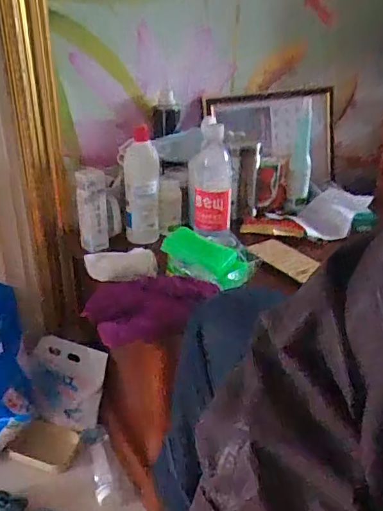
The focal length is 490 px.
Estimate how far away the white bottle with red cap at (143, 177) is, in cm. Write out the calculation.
Edges: (141, 124), (141, 245)
Actual span ~ 21.9 cm
Span in the image = 245 - 124 = 121 px
Depth = focal length * actual span / span in the image = 490 * 21.9 / 121 = 88.7 cm
